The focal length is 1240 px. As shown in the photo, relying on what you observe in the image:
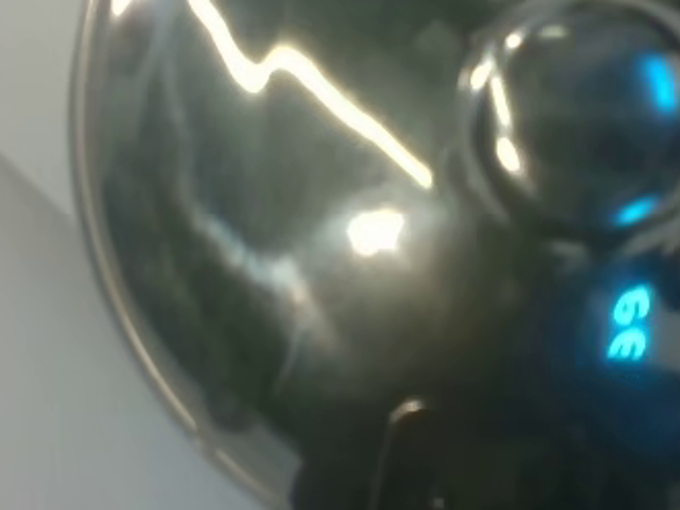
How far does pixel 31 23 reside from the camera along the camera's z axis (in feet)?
1.249

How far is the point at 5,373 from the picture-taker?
0.382 m

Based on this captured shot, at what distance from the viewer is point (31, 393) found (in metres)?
0.382

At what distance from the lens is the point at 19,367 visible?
38.5cm

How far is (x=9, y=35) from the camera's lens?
391 mm

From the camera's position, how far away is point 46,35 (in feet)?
1.242

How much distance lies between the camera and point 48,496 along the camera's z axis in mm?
368
